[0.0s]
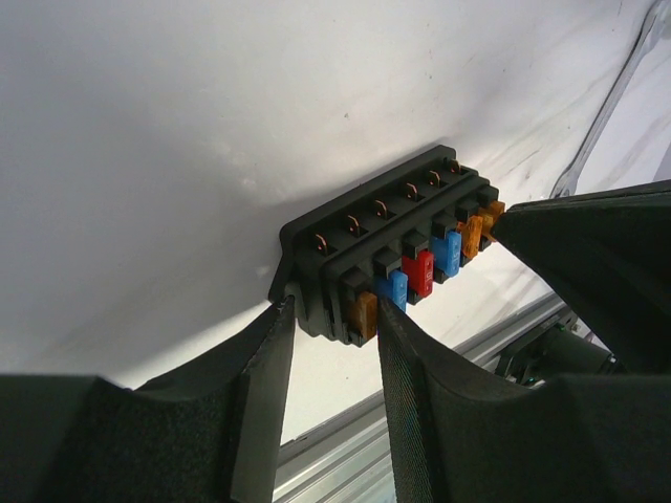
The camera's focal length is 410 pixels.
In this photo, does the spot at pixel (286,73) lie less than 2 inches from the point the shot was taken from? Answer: nope
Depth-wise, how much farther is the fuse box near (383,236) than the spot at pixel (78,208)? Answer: About 2.0 inches.
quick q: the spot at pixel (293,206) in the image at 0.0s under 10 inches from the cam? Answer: yep
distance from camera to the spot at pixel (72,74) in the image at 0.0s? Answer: The camera is 3.5 inches from the spot at pixel (72,74) in the image at 0.0s.
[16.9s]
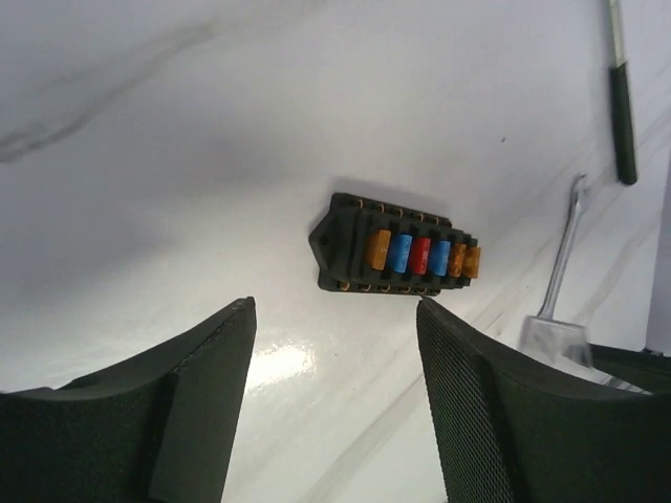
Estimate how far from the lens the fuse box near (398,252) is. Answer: Estimated at 8.1 inches.
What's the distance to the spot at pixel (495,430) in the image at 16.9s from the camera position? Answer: 3.1 inches.
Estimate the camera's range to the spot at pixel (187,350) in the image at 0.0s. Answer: 5.6 inches.
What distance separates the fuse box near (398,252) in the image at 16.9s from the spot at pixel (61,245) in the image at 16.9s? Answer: About 5.7 inches apart.
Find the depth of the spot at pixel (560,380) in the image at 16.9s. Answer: Approximately 3.0 inches.
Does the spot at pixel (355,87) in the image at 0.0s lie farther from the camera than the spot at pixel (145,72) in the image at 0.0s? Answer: yep
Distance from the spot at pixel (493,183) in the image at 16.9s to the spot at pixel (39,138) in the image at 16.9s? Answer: Best guess: 11.0 inches.
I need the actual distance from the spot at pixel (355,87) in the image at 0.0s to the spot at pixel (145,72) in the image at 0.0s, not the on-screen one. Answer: It comes to 2.8 inches.
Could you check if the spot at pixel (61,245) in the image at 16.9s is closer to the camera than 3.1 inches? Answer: nope
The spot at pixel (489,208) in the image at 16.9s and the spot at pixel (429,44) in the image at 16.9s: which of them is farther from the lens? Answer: The farther one is the spot at pixel (489,208) in the image at 16.9s.
